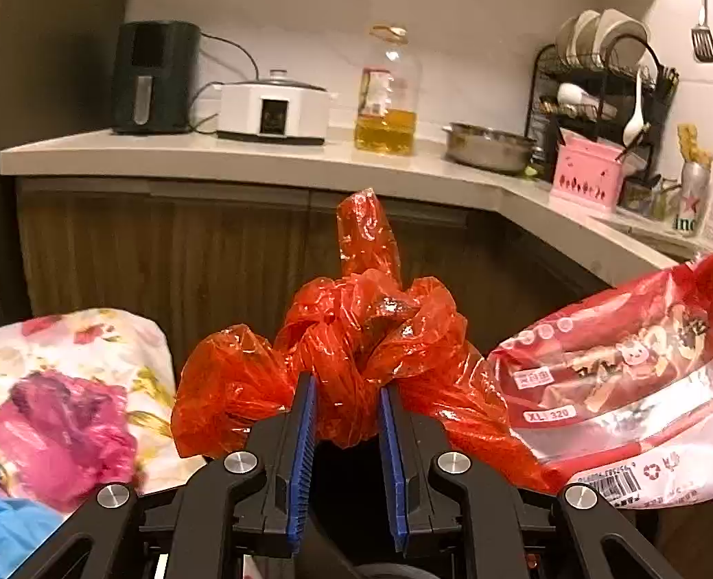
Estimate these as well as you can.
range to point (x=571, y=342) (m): 0.171
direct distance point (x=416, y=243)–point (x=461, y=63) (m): 0.767
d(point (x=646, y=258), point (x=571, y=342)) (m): 0.306
